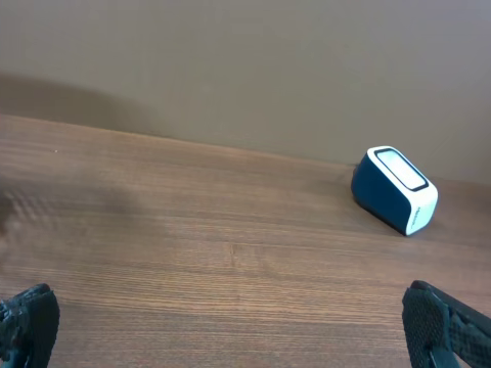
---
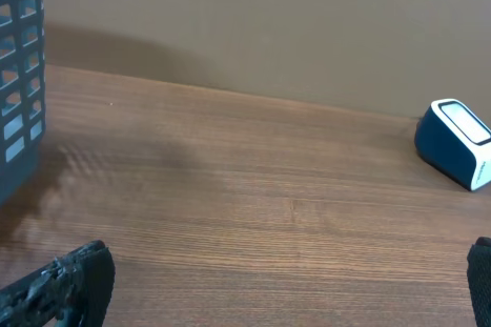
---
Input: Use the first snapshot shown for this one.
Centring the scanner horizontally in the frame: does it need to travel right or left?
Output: Left.
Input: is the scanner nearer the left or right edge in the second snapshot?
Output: Right.
